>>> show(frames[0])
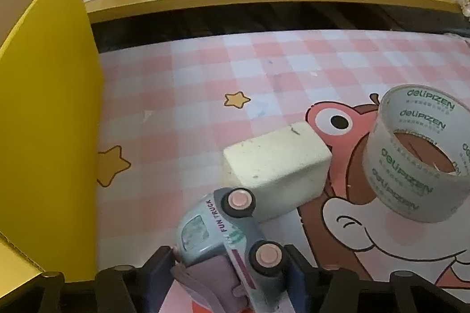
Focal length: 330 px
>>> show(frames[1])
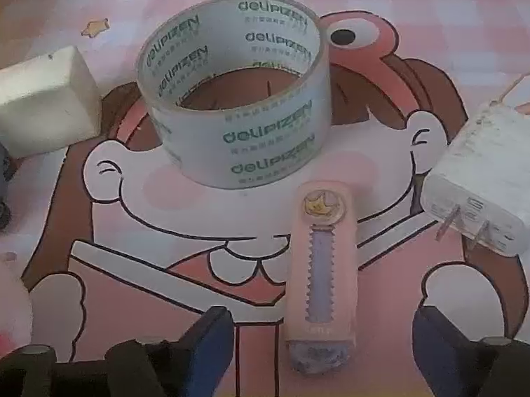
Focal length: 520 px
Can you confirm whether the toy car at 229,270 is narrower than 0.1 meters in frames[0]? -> yep
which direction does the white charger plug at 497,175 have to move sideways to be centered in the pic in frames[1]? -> left
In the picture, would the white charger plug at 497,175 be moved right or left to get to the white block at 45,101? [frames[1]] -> left
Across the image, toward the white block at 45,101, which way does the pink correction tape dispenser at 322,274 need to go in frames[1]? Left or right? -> left
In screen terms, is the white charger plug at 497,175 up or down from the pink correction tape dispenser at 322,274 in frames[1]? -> up
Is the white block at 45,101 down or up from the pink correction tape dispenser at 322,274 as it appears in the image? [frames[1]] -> up
